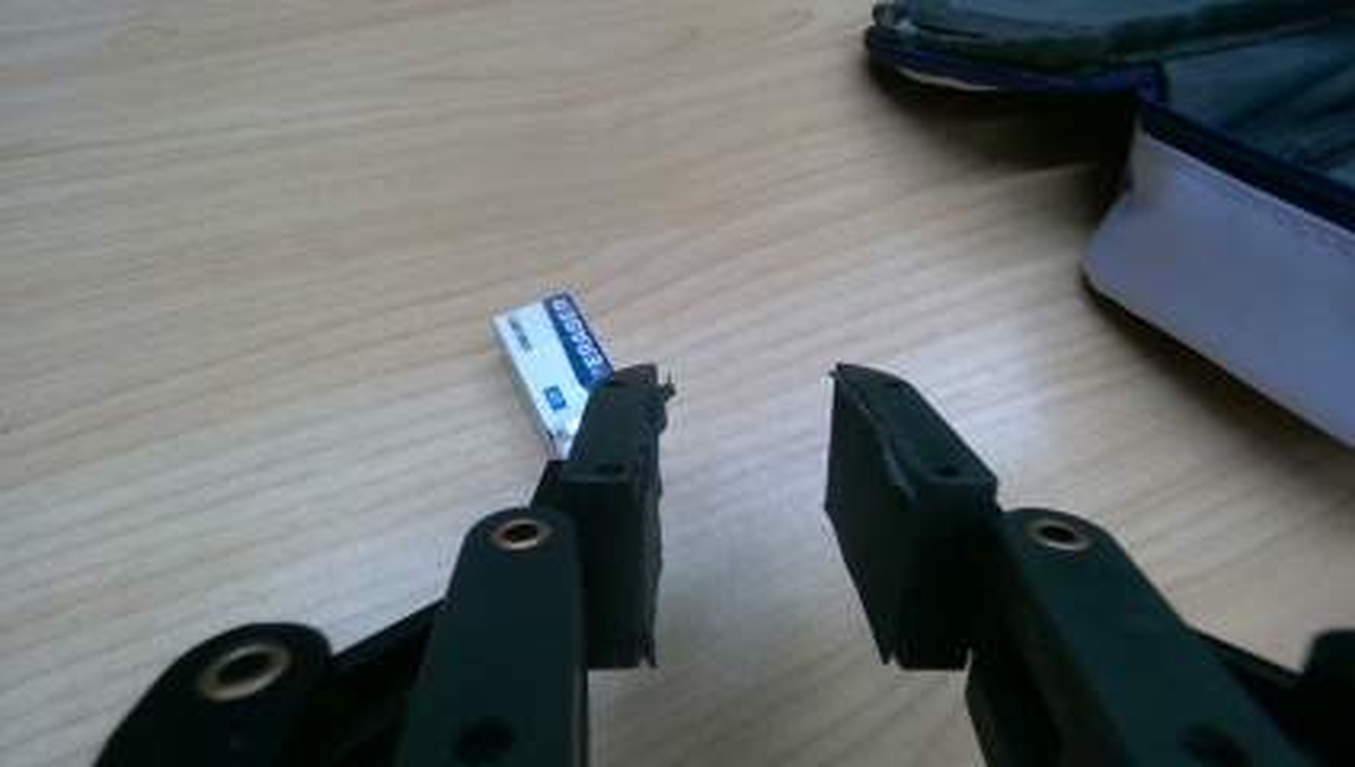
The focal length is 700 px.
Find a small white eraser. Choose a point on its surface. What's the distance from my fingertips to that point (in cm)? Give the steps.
Where the fingertips would meet: at (736, 430), depth ≈ 11.4 cm
Small white eraser: at (551, 349), depth ≈ 14.0 cm
Forward = object depth - fingertip depth = 14.0 - 11.4 = 2.6 cm
Right of the fingertips ≈ -3.5 cm
Down from the fingertips ≈ -1.4 cm
Total distance = sqrt(forward^2 + right^2 + down^2) = sqrt(2.6^2 + (-3.5)^2 + (-1.4)^2) = 4.6 cm
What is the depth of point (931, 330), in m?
0.161
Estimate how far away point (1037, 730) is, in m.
0.062
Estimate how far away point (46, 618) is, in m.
0.118
